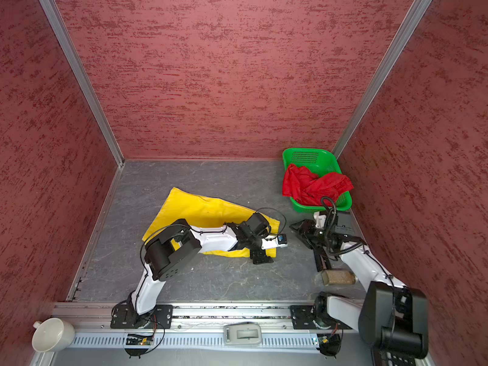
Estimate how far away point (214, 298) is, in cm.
79.5
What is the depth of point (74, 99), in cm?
88.0
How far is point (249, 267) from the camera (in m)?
0.867
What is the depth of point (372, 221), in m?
0.953
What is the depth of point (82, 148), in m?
0.931
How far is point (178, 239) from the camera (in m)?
0.559
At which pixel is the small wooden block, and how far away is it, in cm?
(329, 277), 80.0 cm
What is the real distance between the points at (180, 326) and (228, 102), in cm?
89.4
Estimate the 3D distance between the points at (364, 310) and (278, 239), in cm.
32.2
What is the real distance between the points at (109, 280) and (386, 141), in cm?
120.7
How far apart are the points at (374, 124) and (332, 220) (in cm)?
54.5
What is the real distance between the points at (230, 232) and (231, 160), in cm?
66.8
